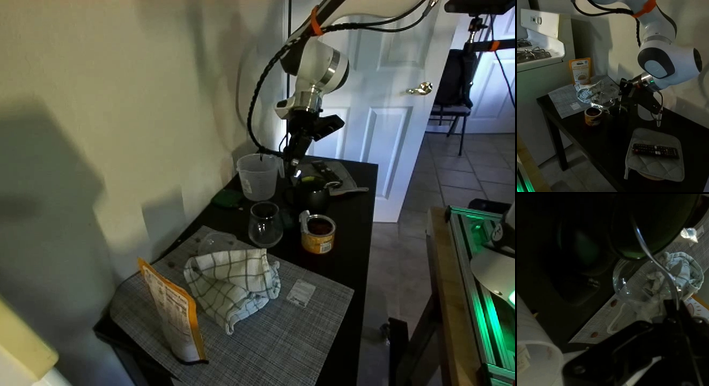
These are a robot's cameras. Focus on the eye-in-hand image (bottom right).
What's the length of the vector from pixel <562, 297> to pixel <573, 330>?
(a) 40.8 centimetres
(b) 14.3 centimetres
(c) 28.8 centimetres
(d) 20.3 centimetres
(b) 14.3 centimetres
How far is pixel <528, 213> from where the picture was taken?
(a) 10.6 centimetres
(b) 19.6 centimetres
(b) 19.6 centimetres
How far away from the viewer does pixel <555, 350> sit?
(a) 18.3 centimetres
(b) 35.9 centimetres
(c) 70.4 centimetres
(a) 18.3 centimetres
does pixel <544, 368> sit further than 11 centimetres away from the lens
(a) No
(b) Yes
(b) Yes
